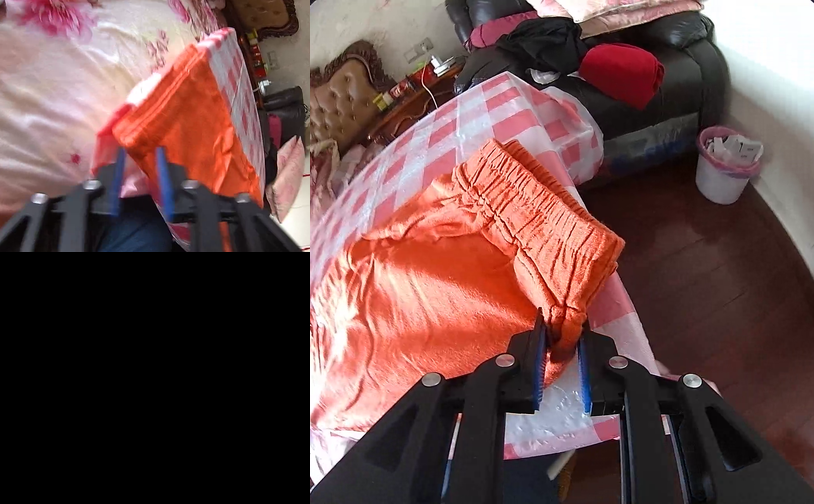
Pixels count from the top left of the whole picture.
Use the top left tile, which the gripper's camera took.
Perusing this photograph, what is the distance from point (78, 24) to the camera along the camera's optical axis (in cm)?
22.1

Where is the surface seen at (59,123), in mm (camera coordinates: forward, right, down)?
(196, -118, -1)

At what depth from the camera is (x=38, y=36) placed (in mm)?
172

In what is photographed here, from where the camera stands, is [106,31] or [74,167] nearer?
[74,167]

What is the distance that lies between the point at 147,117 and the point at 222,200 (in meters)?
0.092

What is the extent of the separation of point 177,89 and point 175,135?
0.047 metres

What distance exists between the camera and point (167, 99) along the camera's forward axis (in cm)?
16.5

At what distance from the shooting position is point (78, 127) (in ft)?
0.708

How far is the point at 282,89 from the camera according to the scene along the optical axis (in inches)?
54.41

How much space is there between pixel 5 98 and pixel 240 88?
518mm

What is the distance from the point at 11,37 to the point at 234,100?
431 mm

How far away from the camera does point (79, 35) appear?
223mm

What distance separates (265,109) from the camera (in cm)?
127.6

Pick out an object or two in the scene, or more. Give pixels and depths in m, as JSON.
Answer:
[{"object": "checked cloth", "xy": [242, 81], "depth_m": 0.491}, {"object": "floral bedspread", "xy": [15, 50], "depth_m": 0.148}, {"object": "pants", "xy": [179, 115], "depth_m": 0.179}]

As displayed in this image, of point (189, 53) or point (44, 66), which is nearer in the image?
point (44, 66)

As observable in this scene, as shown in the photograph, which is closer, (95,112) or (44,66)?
(44,66)

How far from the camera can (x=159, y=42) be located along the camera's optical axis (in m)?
0.386

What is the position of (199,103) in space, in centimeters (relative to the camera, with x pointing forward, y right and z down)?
(21.7, 5.7, -2.8)
